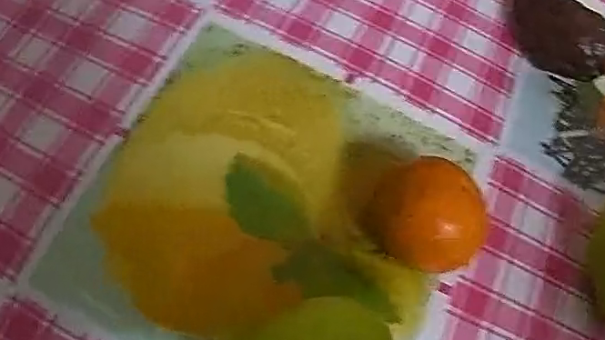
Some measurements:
> Quick check: is the orange @ column 429, row 214 more than 0.06 m wide? (Y/N)
N
> Without touching the camera, which way should the orange @ column 429, row 214 be moved sideways so that it's centred horizontally in the frame?
left
